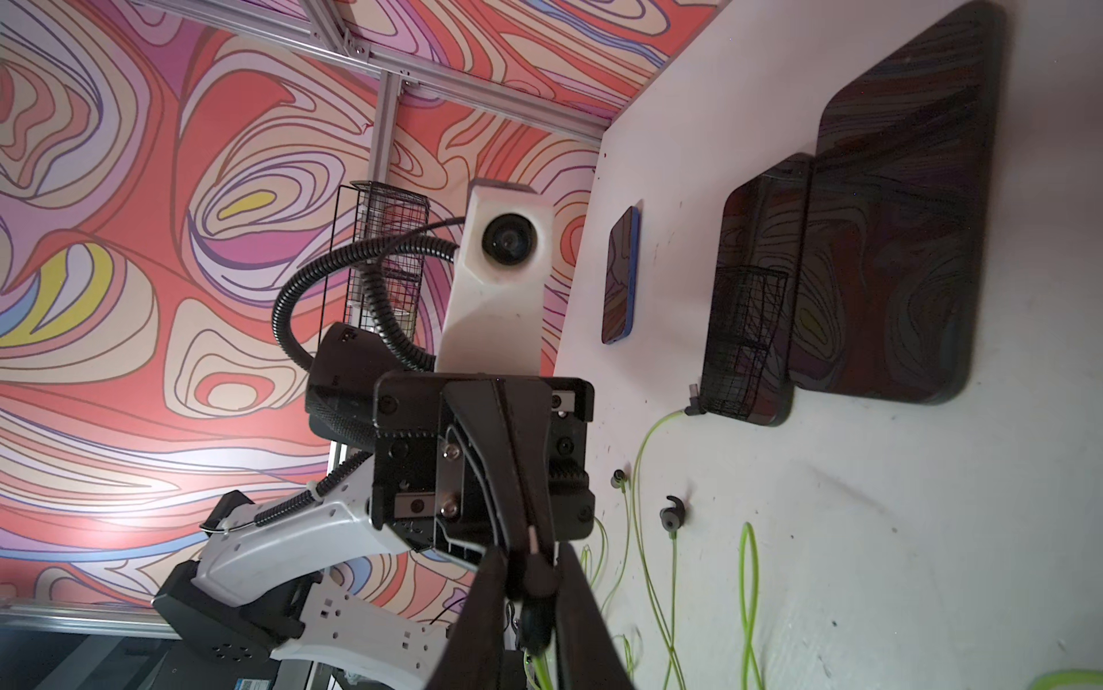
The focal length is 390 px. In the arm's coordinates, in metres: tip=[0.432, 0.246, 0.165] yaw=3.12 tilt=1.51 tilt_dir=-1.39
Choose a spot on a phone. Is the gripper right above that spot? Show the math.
Phone: at (626, 231)
Spot straight below the gripper: (997, 642)
Offset right in the image ≈ -0.056 m
Offset up in the image ≈ 0.402 m
Image right, in the arm's axes = (cos(yaw), sin(yaw)) = (cos(3.12), sin(3.12)) = (-1.000, 0.022)
Image up, in the arm's axes = (-sin(yaw), cos(yaw)) = (-0.022, -1.000)
Move = offset right · image right + offset up · image up = -0.056 · (-1.000, 0.022) + 0.402 · (-0.022, -1.000) = (0.047, -0.403) m
New position = tip + move = (0.432, 0.246) + (0.047, -0.403) = (0.479, -0.157) m
Distance to move = √(0.047² + (-0.403)²) = 0.406 m
Lined up (within 0.02 m)? 0.406 ≥ 0.02, so no
